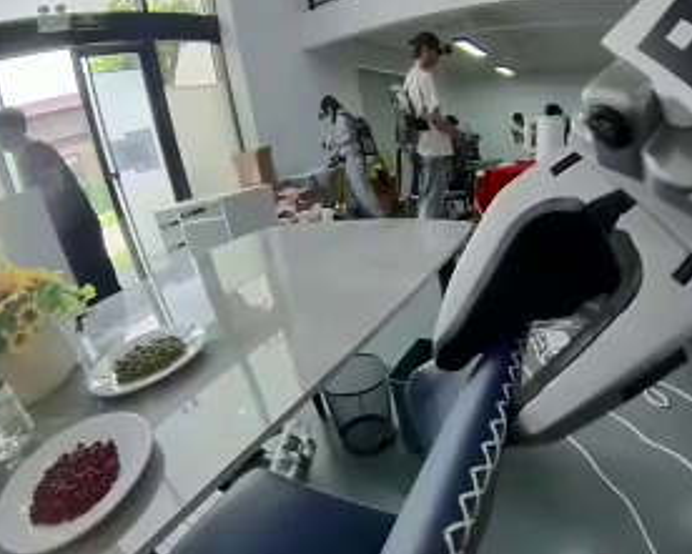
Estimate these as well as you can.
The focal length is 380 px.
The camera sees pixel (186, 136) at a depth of 4.13 m.
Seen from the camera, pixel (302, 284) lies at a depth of 0.59 m.
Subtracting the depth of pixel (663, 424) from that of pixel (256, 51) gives 3.42 m.
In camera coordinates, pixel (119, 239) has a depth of 3.54 m.
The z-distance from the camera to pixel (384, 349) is 1.94 m.
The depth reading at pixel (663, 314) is 0.10 m.
